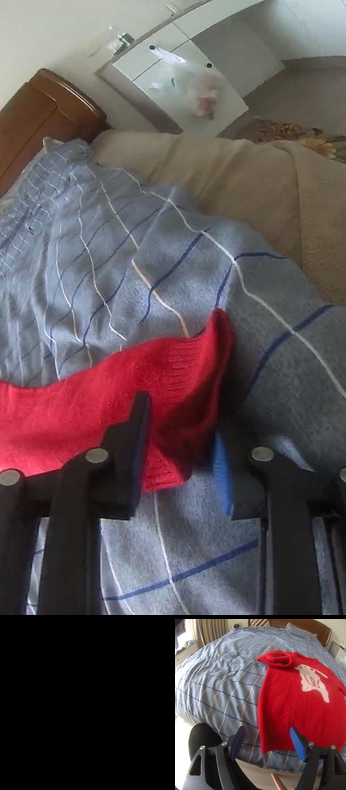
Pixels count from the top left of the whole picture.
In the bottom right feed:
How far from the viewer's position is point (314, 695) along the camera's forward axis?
199mm

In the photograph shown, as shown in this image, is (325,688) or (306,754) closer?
(306,754)

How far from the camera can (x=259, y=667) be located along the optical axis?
10.49 inches

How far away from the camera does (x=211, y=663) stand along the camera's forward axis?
296mm

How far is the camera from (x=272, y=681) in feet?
0.721

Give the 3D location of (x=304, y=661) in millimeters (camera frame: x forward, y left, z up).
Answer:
(330, -223, 226)

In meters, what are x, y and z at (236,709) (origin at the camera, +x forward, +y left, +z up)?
(0.189, 0.058, -0.011)

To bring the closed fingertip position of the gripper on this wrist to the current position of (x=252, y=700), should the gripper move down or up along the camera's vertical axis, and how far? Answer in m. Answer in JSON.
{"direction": "up", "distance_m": 0.047}

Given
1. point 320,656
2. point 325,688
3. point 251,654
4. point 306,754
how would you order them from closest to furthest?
point 306,754 → point 325,688 → point 251,654 → point 320,656

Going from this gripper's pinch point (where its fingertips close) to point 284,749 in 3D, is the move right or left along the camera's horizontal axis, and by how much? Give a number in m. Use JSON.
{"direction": "right", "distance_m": 0.042}

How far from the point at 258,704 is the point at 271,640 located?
2.027 ft

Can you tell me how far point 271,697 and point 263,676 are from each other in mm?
84

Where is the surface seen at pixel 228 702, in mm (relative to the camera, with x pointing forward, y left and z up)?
(194, 82, 5)

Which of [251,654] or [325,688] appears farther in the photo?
[251,654]

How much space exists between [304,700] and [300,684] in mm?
59

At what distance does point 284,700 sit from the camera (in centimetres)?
19.1

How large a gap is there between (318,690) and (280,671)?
0.465 feet

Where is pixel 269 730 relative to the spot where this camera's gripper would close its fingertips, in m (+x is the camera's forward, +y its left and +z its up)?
(0.037, -0.009, -0.017)

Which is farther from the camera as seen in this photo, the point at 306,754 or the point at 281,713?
the point at 281,713

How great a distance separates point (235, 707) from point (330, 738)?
0.263m

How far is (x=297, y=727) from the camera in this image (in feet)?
0.539

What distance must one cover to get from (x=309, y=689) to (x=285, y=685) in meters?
0.078

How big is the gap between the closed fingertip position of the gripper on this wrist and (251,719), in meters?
0.060

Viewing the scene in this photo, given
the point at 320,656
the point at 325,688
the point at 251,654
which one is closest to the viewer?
the point at 325,688

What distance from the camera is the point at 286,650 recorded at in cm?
39.1

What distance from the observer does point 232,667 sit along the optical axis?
0.895ft

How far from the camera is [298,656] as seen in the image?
0.348 metres
